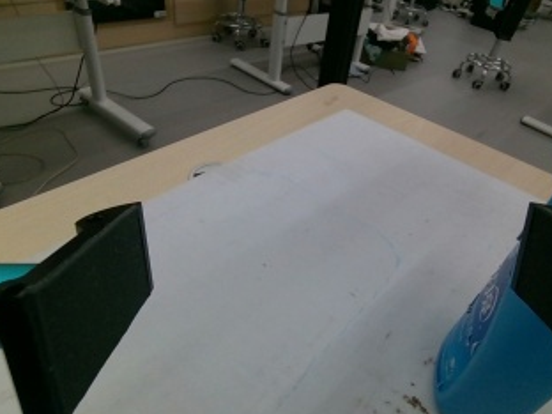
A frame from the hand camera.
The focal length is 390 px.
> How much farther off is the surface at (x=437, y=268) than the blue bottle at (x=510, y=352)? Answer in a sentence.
The extra depth of the surface at (x=437, y=268) over the blue bottle at (x=510, y=352) is 14.4 cm.
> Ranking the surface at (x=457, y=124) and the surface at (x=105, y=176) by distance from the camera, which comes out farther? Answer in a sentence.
Given the surface at (x=457, y=124) and the surface at (x=105, y=176), the farther one from the lens is the surface at (x=457, y=124).
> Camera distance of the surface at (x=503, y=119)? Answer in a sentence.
In this image, the depth of the surface at (x=503, y=119) is roughly 231.2 cm.
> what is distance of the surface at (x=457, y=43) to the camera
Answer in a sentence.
Seen from the camera, the surface at (x=457, y=43) lies at a depth of 356.5 cm.
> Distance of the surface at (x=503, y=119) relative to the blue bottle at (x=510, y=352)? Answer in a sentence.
Measured point to point, the blue bottle at (x=510, y=352) and the surface at (x=503, y=119) are 258.1 cm apart.
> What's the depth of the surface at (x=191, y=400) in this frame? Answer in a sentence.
In this image, the depth of the surface at (x=191, y=400) is roughly 22.0 cm.
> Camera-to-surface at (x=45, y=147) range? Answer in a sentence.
The camera sees the surface at (x=45, y=147) at a depth of 158.9 cm.
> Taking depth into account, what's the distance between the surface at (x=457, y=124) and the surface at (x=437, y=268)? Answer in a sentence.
The vector from the surface at (x=457, y=124) to the surface at (x=437, y=268) has a length of 215.1 cm.
